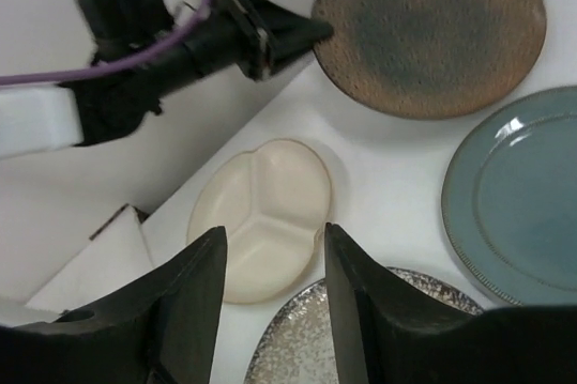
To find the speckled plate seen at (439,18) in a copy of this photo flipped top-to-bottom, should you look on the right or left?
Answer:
Right.
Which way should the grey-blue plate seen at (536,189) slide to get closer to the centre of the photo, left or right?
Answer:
Left.
